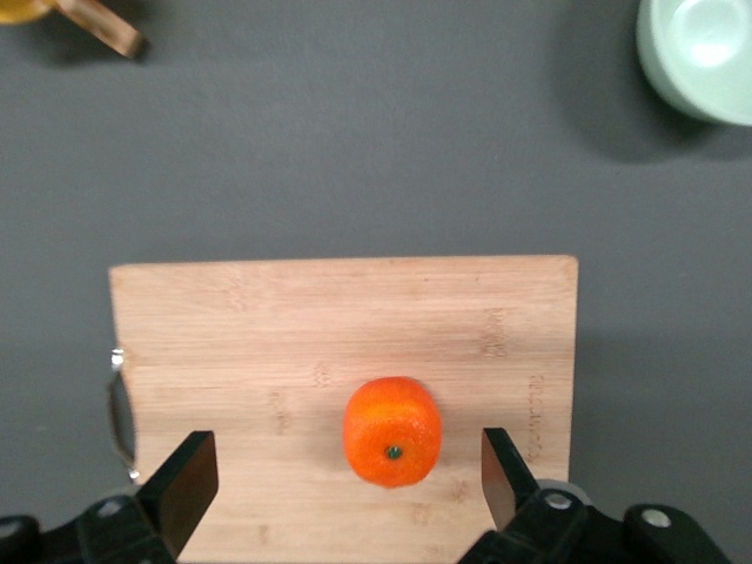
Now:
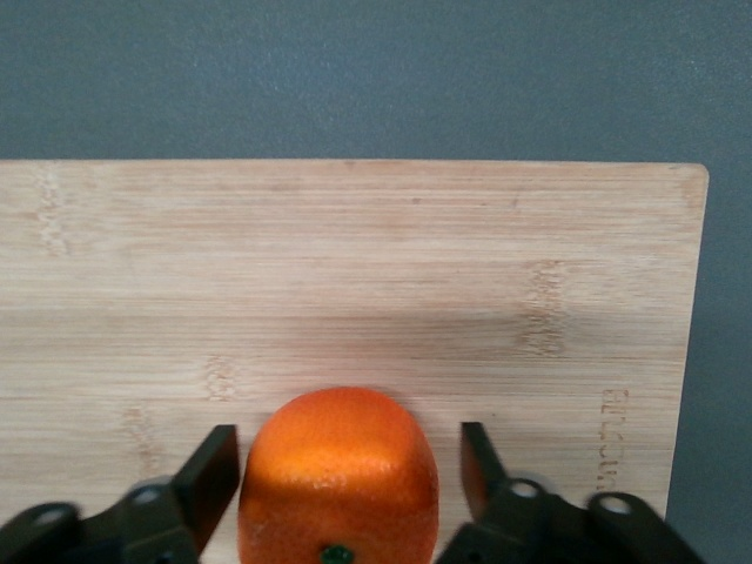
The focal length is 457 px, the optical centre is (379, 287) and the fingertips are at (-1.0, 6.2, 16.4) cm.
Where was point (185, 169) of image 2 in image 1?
[306, 266]
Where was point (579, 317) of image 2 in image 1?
[514, 337]
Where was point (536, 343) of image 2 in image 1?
[492, 351]
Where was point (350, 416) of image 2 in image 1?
[397, 389]
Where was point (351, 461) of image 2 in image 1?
[400, 408]
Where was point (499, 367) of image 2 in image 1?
[473, 364]
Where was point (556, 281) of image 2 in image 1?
[500, 319]
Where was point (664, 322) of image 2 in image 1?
[559, 339]
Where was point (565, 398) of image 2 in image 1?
[509, 381]
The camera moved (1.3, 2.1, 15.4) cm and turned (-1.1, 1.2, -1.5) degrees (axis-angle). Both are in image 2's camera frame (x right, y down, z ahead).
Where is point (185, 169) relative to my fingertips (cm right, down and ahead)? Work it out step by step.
Match in image 1: (306, 266)
Lens distortion: small
With the camera's turn undone = (306, 266) rotated by (1.1, -1.2, 1.5) degrees = (297, 255)
Disparity in x = 297 − 185 = 112 px
Pixels from centre = 297 − 379 = -82 px
Depth = (focal length × move right − pixels from centre × move ahead) ÷ disparity = (457 × 1.3 − (-82) × 15.4) ÷ 112 = (594.1 − (-1262.8)) ÷ 112 = 1856.9 ÷ 112 = 16.6 cm
Right of the camera = (x − centre x) × depth ÷ focal length = (185 − 379) × 16.6 ÷ 457 = -7.0 cm
Down from the camera = (y − centre y) × depth ÷ focal length = (169 − 287) × 16.6 ÷ 457 = -4.3 cm
Offset = (right, down, depth) − fingertips = (-7.0, -4.3, 16.6) − (-1.0, 6.2, 16.4) = (-6.0, -10.5, 0.2) cm
Would the fingertips close on that exact spot? no
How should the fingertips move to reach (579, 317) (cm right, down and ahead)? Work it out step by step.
Match in image 1: (514, 337)
Lens distortion: small
With the camera's turn undone = (514, 337) rotated by (1.1, -1.2, 1.5) degrees = (502, 331)
Disparity in x = 502 − 579 = -77 px
Pixels from centre = 502 − 379 = 123 px
Depth = (focal length × move right − pixels from centre × move ahead) ÷ disparity = (457 × 1.3 − 123 × 15.4) ÷ (-77) = (594.1 − 1894.2) ÷ (-77) = -1300.1 ÷ (-77) = 16.9 cm
Right of the camera = (x − centre x) × depth ÷ focal length = (579 − 379) × 16.9 ÷ 457 = 7.4 cm
Down from the camera = (y − centre y) × depth ÷ focal length = (317 − 287) × 16.9 ÷ 457 = 1.1 cm
Offset = (right, down, depth) − fingertips = (7.4, 1.1, 16.9) − (-1.0, 6.2, 16.4) = (8.4, -5.1, 0.5) cm
Would the fingertips close on that exact spot? no
